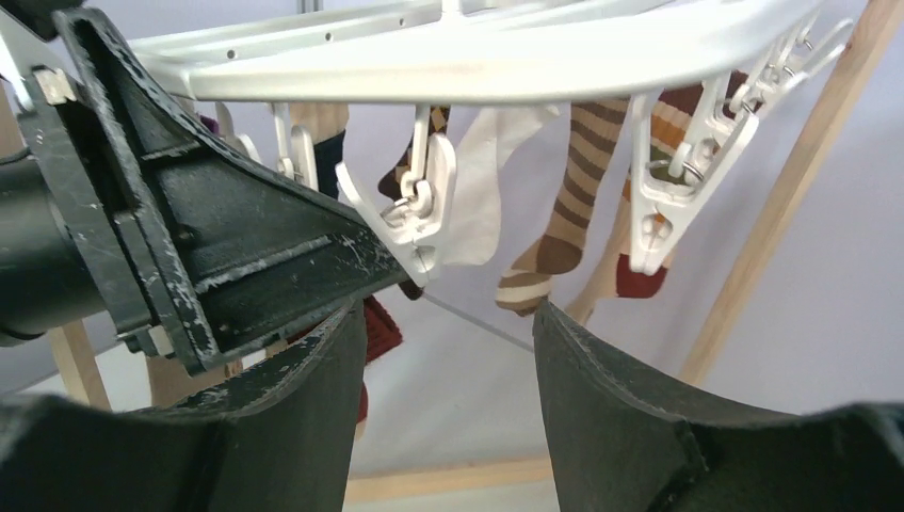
Q: How far is the white clip at (409, 226) beyond where the jaws currently end, along the gripper axis?
A: 34 millimetres
Q: Horizontal alignment with the white clip at (409, 226) requires moving which way, left or right?
A: left
